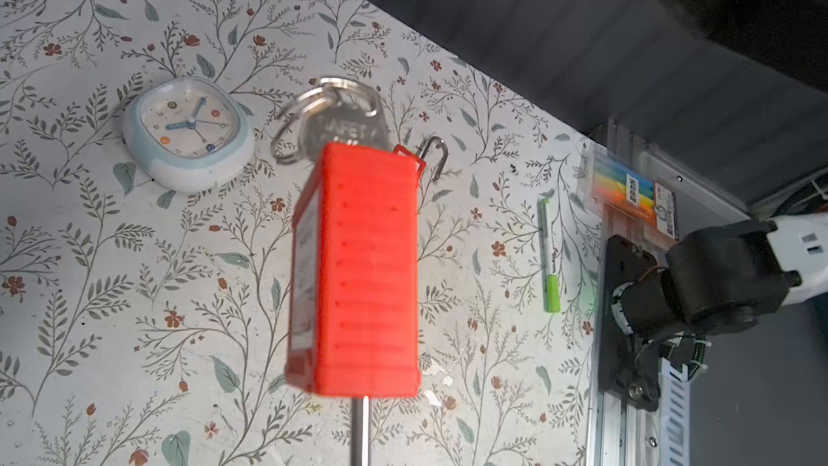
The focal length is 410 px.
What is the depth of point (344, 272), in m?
0.076
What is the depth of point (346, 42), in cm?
51.2
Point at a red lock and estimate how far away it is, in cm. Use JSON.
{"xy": [355, 215], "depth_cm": 7.8}
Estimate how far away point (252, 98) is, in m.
0.436
